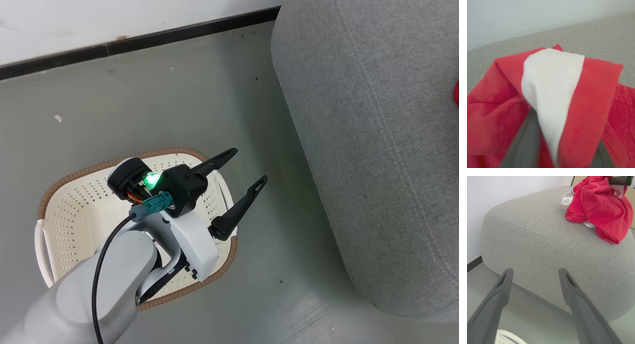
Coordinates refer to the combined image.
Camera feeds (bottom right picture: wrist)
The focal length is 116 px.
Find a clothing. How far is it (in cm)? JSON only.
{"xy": [599, 209], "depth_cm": 28.2}
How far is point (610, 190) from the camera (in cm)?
28.3
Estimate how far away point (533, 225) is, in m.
0.32
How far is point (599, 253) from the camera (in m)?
0.28
